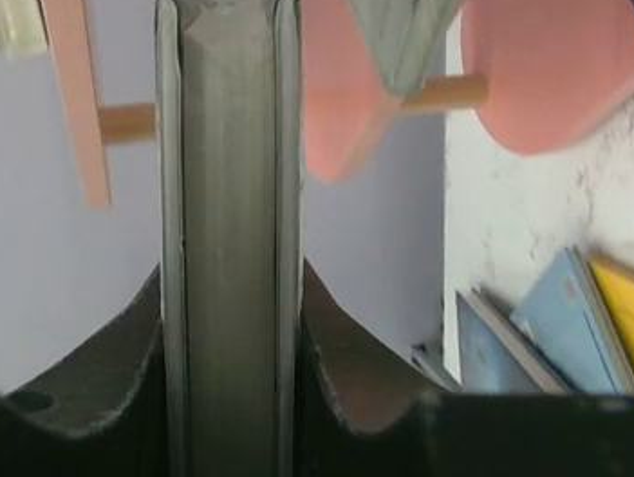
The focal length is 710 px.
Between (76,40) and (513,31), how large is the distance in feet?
1.240

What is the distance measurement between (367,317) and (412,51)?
602 millimetres

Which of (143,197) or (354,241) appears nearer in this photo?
(143,197)

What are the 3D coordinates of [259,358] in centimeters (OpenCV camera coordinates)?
(-0.8, 1.5, 9.3)

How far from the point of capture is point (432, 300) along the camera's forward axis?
2.949ft

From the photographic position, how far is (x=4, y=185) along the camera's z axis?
27.40 inches

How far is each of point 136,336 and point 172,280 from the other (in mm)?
13

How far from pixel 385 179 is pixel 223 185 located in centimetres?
74.7

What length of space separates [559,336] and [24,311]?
53.0 cm

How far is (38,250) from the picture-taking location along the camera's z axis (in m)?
0.729

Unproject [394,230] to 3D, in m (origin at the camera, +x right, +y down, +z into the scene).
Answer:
(0.090, -0.011, 0.851)

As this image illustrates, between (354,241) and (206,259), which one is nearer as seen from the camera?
(206,259)

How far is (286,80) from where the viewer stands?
8.5 cm

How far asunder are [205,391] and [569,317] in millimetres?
489

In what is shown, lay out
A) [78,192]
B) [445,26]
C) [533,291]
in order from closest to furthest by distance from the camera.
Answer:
[445,26]
[533,291]
[78,192]

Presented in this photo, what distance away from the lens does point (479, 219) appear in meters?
0.704

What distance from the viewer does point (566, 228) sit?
0.575 m

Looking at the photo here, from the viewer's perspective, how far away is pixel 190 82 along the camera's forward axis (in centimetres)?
8.3

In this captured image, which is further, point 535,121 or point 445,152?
point 445,152

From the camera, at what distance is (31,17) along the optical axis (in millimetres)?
266

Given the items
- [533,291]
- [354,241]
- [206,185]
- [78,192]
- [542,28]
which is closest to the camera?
[206,185]

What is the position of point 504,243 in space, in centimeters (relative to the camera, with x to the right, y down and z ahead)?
(17.0, 0.2, 66.7)

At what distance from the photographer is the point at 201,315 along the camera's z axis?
90mm
